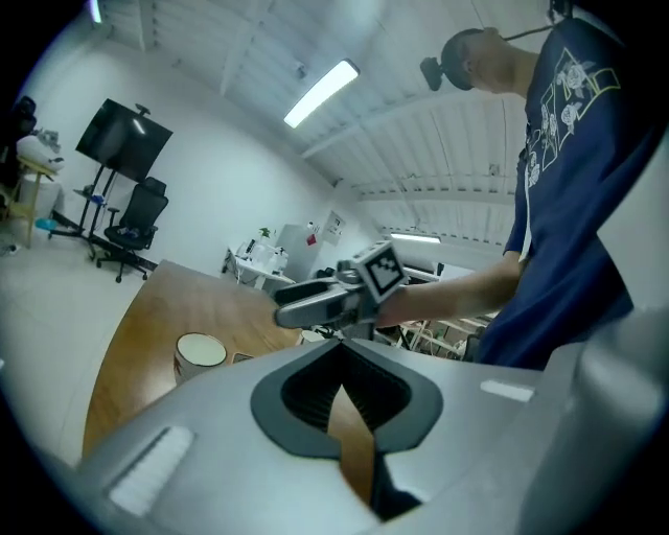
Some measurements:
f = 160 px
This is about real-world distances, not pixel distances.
The segment joining the point at (235, 137) and the point at (285, 188) has a length of 1.18 meters.
The point at (285, 188) has a depth from the camera of 2.56 meters.
From where the picture was taken, the point at (234, 176) is about 1.94 meters away.
